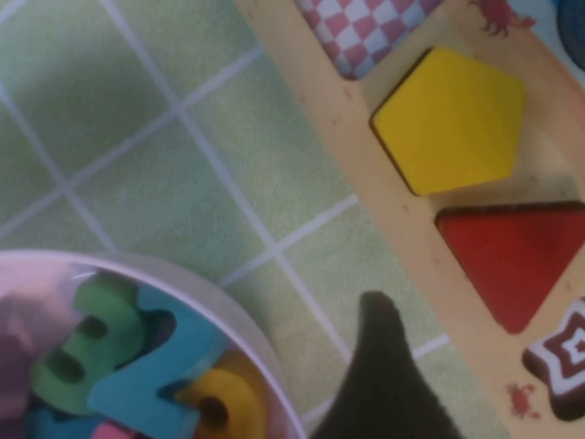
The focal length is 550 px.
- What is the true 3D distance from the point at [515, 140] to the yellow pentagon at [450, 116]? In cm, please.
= 1.8
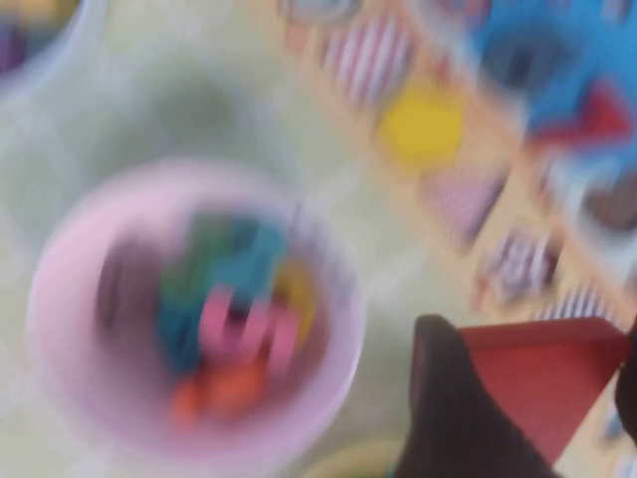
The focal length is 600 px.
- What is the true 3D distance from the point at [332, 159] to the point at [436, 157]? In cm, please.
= 4.5
